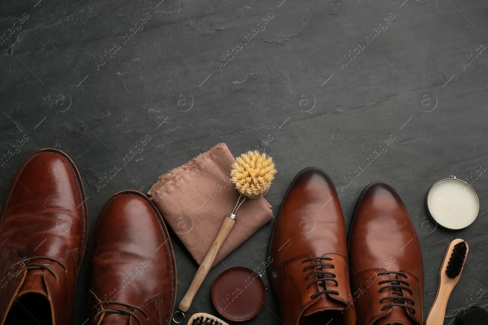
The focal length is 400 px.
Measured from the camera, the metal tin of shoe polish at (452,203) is 56.6 cm away.
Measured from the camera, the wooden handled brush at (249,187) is 51.1 cm away.
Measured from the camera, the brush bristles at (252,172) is 50.6 cm away.
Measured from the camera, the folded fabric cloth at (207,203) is 53.7 cm away.
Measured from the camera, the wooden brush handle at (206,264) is 51.1 cm away.
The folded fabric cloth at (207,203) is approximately 13.7 cm in width.
